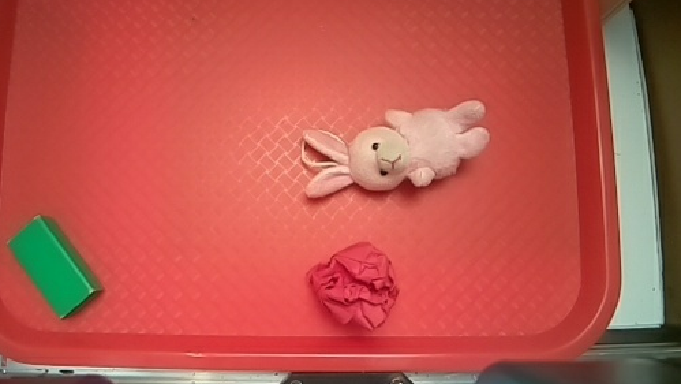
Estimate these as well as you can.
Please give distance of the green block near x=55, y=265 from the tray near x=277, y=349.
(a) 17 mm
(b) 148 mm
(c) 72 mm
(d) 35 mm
b
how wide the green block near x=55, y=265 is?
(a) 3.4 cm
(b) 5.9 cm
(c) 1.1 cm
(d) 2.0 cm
a
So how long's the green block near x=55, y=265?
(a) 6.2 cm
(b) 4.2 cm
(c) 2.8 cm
a
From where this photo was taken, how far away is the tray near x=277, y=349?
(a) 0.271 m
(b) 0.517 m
a
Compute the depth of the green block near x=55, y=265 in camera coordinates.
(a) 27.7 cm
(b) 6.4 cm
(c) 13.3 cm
a
